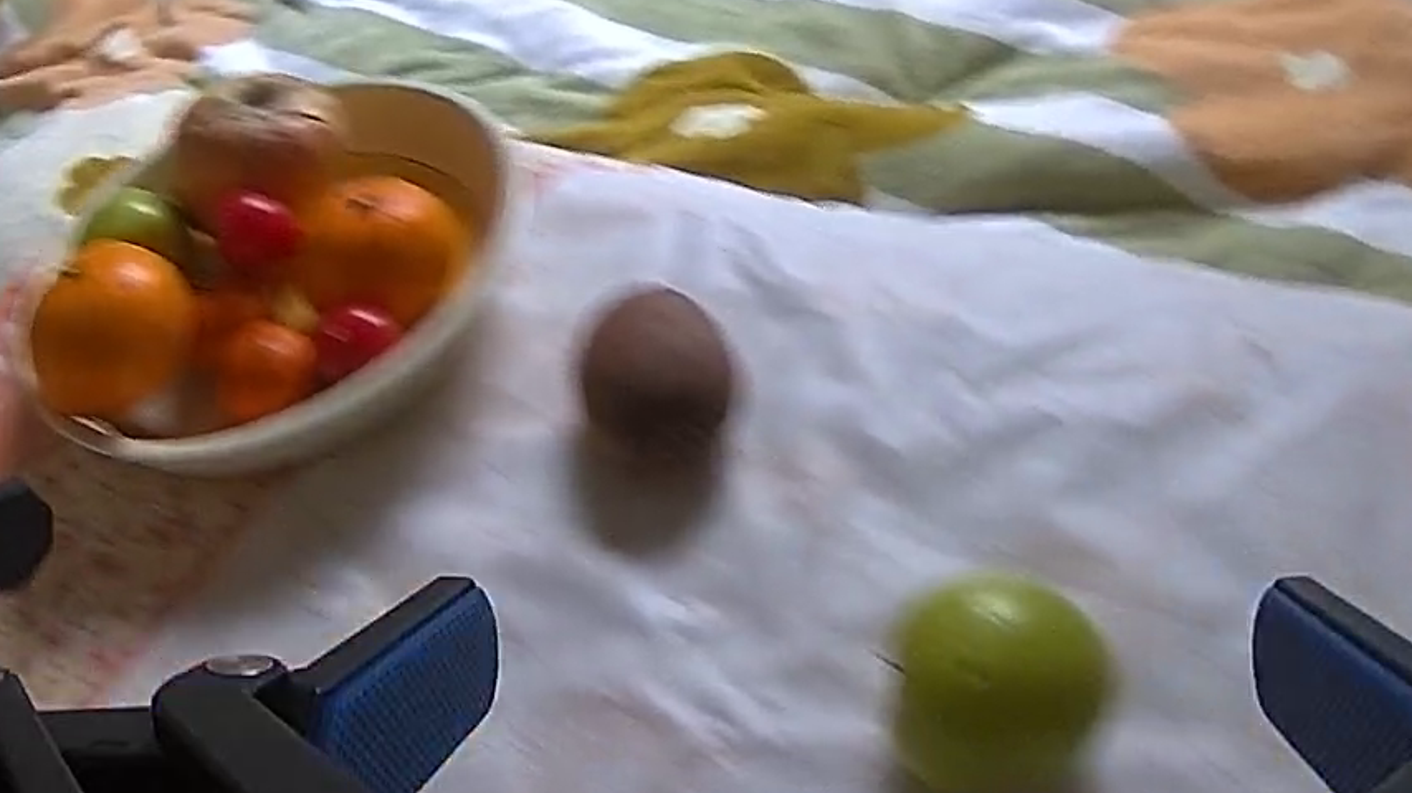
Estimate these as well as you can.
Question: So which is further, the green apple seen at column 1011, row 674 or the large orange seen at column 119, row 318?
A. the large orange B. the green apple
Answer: A. the large orange

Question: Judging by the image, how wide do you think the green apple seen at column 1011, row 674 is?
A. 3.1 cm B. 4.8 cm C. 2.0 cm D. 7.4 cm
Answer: B. 4.8 cm

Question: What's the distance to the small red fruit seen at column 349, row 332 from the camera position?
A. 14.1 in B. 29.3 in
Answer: A. 14.1 in

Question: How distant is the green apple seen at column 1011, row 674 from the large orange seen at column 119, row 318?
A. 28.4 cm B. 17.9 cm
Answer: A. 28.4 cm

